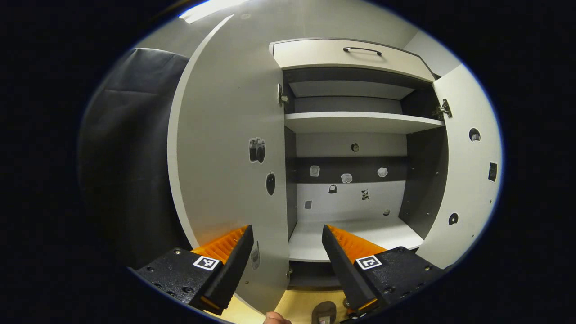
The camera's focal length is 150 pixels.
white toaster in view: N.
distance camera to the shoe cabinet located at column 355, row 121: 13.4 inches.
